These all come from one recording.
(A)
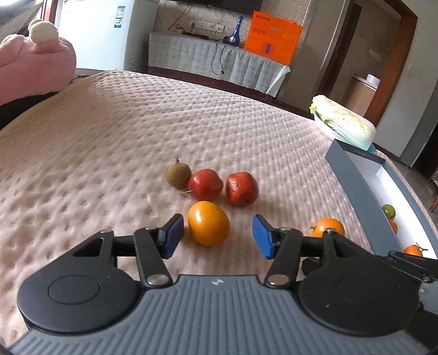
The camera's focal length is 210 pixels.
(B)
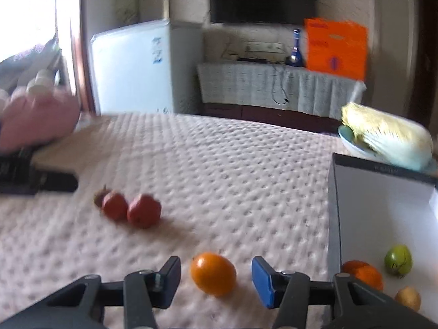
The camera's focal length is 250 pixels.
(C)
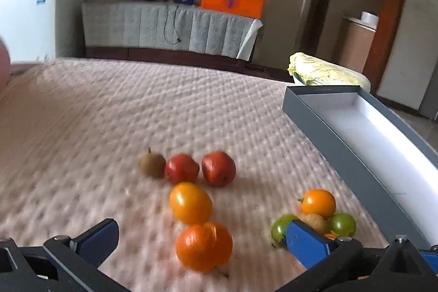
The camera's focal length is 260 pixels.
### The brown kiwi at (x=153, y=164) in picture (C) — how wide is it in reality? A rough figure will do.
1 inch

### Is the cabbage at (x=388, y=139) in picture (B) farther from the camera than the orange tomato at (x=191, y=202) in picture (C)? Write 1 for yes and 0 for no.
1

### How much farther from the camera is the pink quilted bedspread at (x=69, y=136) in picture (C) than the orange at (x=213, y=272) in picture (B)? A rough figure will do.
5 inches

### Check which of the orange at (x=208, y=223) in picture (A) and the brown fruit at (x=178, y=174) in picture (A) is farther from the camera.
The brown fruit

